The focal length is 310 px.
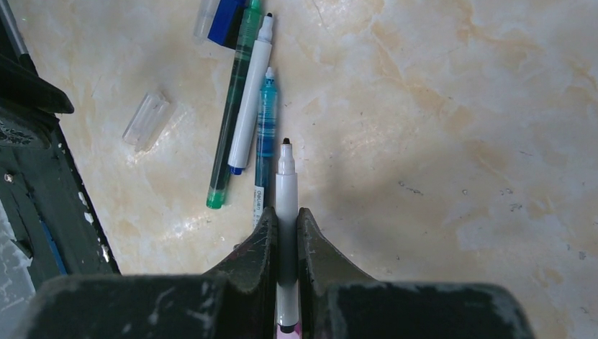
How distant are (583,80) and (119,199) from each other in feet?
0.889

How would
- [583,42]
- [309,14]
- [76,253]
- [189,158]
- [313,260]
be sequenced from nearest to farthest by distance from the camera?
[313,260] → [583,42] → [309,14] → [189,158] → [76,253]

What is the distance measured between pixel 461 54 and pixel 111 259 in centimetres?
27.6

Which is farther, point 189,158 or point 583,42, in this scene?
point 189,158

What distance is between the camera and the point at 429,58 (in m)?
0.131

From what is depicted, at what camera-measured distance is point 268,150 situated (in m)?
0.162

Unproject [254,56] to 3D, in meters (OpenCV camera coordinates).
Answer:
(-0.022, -0.057, 0.157)

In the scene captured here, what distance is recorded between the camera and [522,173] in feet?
0.402

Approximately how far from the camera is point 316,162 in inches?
6.29

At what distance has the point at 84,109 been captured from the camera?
234 millimetres

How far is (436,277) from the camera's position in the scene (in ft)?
0.468

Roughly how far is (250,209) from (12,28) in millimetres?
263

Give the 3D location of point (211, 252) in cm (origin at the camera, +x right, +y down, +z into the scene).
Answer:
(-5.6, 5.4, 20.0)

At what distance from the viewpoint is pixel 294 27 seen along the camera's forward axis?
6.07 inches

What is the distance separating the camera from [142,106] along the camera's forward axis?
0.643 ft

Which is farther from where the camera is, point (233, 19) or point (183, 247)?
point (183, 247)

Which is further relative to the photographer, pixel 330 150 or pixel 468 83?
pixel 330 150

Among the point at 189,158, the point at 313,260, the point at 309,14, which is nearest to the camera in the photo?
the point at 313,260

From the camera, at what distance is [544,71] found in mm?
115

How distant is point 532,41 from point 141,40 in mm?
210

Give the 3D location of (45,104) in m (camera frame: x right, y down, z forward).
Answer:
(-0.110, -0.028, 0.133)

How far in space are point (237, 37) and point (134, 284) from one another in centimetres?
15.5

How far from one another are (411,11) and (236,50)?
8.6 centimetres
